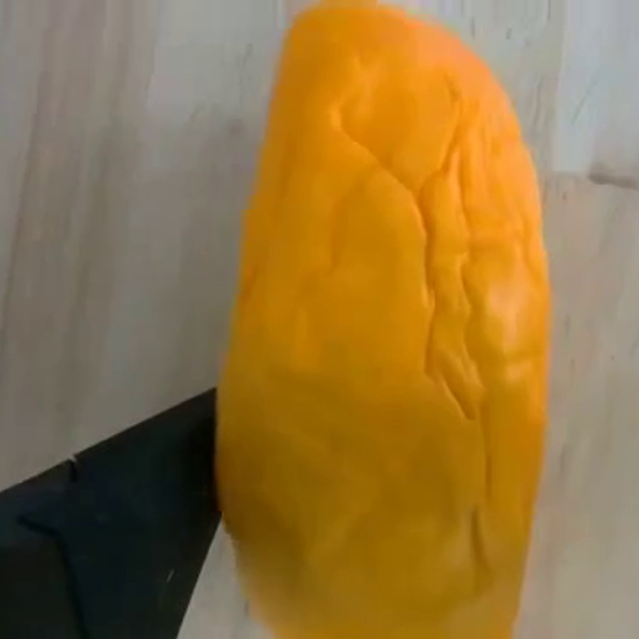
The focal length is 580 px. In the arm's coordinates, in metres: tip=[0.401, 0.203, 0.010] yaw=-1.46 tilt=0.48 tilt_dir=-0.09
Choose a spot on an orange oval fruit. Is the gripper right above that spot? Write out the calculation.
Orange oval fruit: pixel (391, 320)
Where the gripper would land: (459, 413)
Error right in the image ≈ -0.016 m
Error up in the image ≈ 0.014 m
Image right, in the arm's axes = (cos(yaw), sin(yaw)) = (cos(-1.46), sin(-1.46)) = (0.111, -0.994)
Image up, in the arm's axes = (-sin(yaw), cos(yaw)) = (0.994, 0.111)
Move = error right × image right + error up × image up = -0.016 × (0.111, -0.994) + 0.014 × (0.994, 0.111) = (0.012, 0.017) m
Target = tip + move = (0.401, 0.203) + (0.012, 0.017) = (0.413, 0.220) m
Length of the move = √(0.012² + 0.017²) = 0.021 m
Lined up (within 0.02 m)? 0.021 ≥ 0.02, so no
